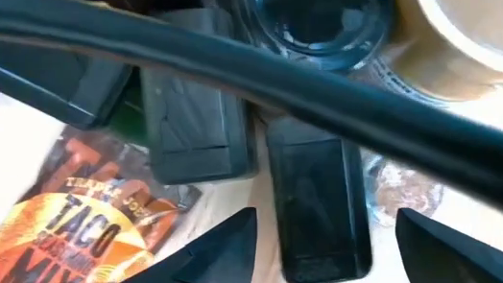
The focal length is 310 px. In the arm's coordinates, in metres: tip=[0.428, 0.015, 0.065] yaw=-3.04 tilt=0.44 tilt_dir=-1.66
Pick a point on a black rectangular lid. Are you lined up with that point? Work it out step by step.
Black rectangular lid: pixel (317, 209)
Where the gripper would land: (329, 220)
Offset right in the image ≈ -0.006 m
Offset up in the image ≈ 0.005 m
Image right, in the arm's axes = (cos(yaw), sin(yaw)) = (cos(-3.04), sin(-3.04)) = (-0.995, -0.101)
Image up, in the arm's axes = (-sin(yaw), cos(yaw)) = (0.101, -0.995)
Move = offset right · image right + offset up · image up = -0.006 · (-0.995, -0.101) + 0.005 · (0.101, -0.995) = (0.006, -0.004) m
Goal = tip + move = (0.428, 0.015) + (0.006, -0.004) = (0.434, 0.011) m
Length of the move = √(0.006² + (-0.004)²) = 0.007 m
Lined up (within 0.02 m)? 0.007 < 0.02, so yes
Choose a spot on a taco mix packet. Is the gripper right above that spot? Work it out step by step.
Taco mix packet: pixel (78, 224)
Where the gripper would land: (329, 220)
Offset right in the image ≈ -0.122 m
Offset up in the image ≈ -0.008 m
Image right, in the arm's axes = (cos(yaw), sin(yaw)) = (cos(-3.04), sin(-3.04)) = (-0.995, -0.101)
Image up, in the arm's axes = (-sin(yaw), cos(yaw)) = (0.101, -0.995)
Move = offset right · image right + offset up · image up = -0.122 · (-0.995, -0.101) + (-0.008) · (0.101, -0.995) = (0.121, 0.020) m
Goal = tip + move = (0.428, 0.015) + (0.121, 0.020) = (0.549, 0.035) m
Length of the move = √(0.121² + 0.020²) = 0.123 m
Lined up (within 0.02 m)? 0.123 ≥ 0.02, so no
